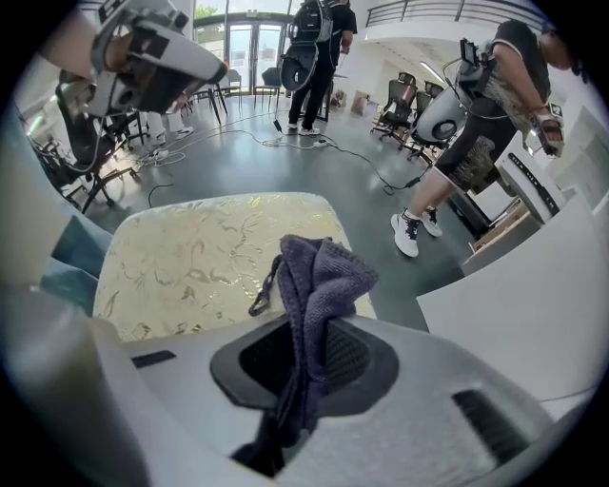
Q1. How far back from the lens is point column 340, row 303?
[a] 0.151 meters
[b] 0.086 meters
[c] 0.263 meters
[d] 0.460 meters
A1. b

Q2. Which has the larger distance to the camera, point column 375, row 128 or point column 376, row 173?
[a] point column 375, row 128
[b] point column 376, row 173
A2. a

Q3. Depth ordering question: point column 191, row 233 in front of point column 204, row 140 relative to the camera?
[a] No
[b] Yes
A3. b

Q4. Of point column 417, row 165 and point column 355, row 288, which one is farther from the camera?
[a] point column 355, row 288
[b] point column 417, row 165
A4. b

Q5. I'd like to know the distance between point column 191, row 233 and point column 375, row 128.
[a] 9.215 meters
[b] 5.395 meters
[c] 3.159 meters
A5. c

